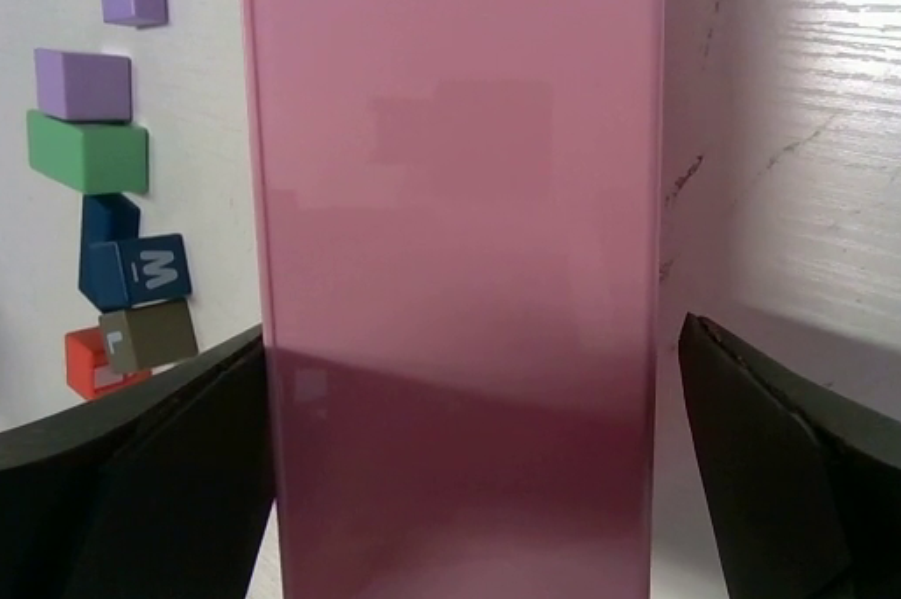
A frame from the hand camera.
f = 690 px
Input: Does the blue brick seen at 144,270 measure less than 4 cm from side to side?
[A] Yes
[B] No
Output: [A]
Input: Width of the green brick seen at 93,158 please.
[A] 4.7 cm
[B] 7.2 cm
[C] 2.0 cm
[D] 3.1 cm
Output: [D]
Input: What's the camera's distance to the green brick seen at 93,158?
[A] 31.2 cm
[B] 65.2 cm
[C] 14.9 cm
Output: [A]
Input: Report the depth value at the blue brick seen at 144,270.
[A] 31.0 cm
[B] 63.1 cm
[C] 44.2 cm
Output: [A]
